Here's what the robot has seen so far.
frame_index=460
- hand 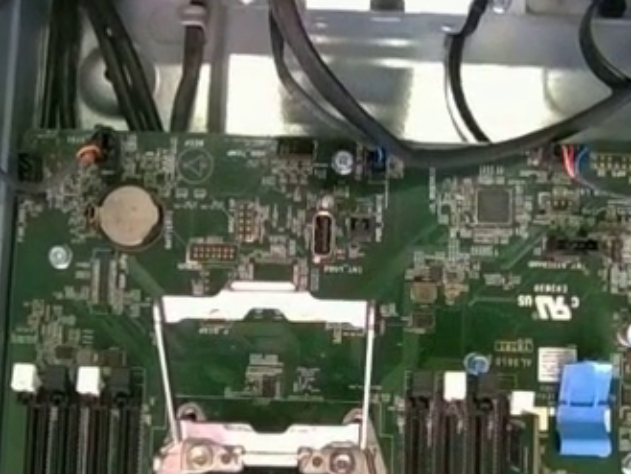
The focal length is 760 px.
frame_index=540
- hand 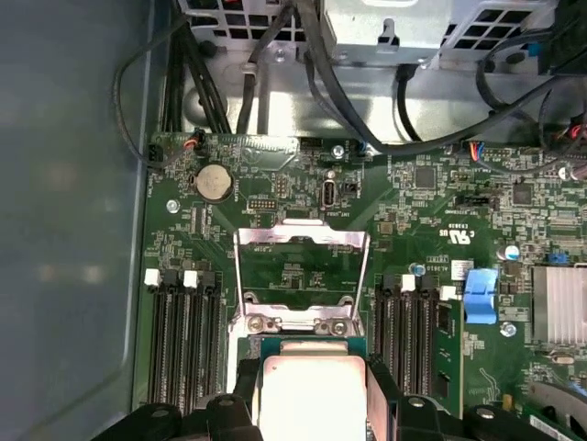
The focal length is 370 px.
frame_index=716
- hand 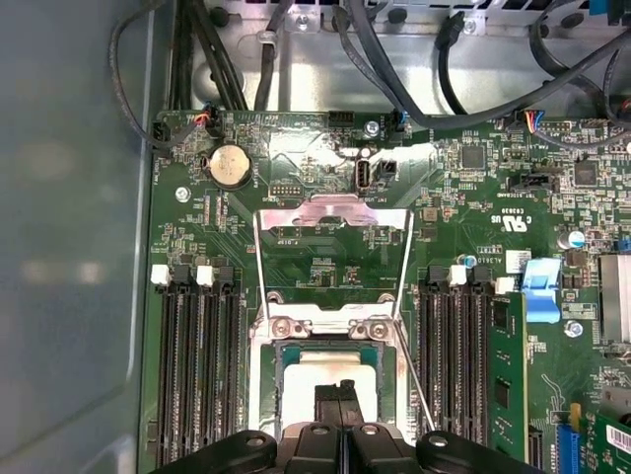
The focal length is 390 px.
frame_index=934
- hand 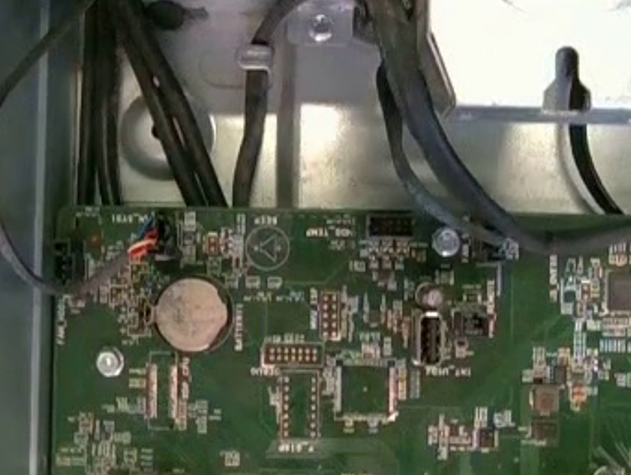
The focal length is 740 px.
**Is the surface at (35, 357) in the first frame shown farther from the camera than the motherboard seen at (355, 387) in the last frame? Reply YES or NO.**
YES

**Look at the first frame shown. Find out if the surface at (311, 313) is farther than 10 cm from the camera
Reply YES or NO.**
YES

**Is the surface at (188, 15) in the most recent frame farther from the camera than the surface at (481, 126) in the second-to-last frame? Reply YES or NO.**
YES

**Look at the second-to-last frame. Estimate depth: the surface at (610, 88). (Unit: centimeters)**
21.6 cm

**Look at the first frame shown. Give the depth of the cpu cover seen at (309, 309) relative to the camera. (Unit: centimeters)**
25.5 cm

